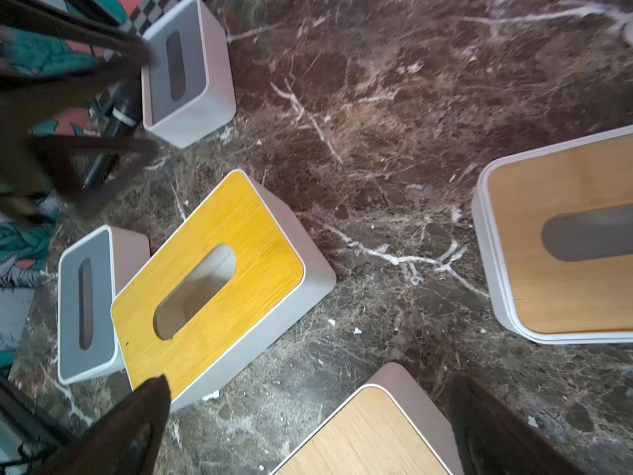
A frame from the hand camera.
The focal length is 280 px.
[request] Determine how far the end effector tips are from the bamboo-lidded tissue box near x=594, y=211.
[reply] 8.7 in
